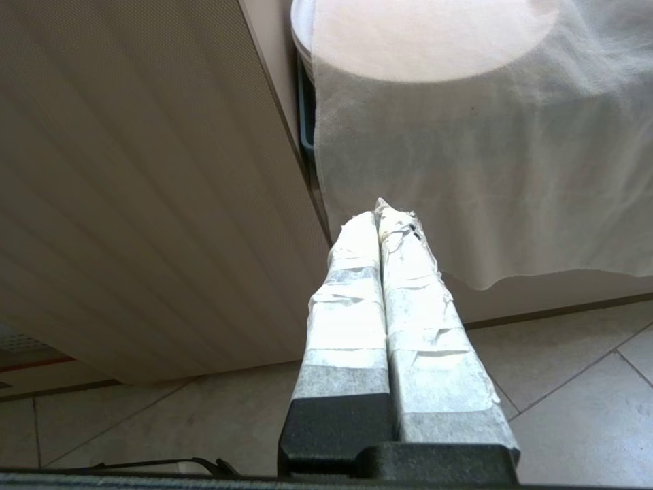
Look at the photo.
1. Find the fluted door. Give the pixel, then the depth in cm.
(95, 190), 35.4 centimetres
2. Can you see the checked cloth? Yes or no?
No
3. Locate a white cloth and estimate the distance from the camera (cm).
(550, 150), 36.1 centimetres
